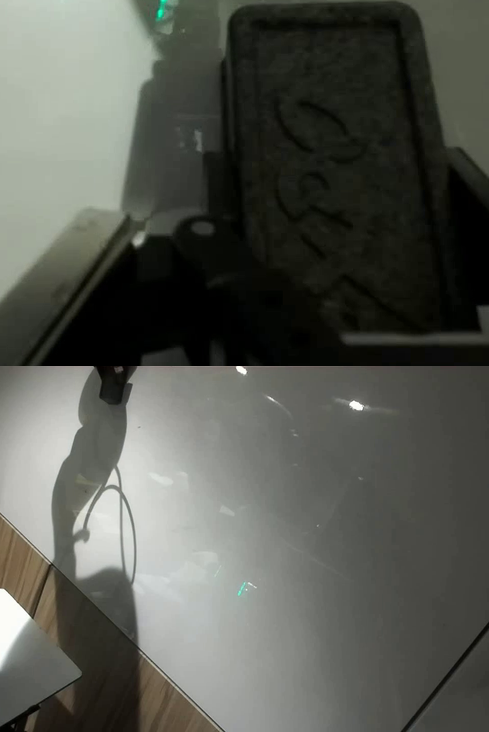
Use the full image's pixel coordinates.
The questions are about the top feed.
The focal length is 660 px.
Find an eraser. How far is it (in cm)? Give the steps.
Location: (332, 71)
Edge pixels: (230, 190), (447, 151)
Apparent size = √((447 − 230)² + (190 − 151)²) = 220 px
True size ≈ 5.1 cm
Distance from the camera = focal length × true size / apparent size = 660 × 5.1 / 220 = 15.3 cm
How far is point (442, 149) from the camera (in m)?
0.15
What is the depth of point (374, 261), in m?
0.14
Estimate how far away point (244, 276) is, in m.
0.10
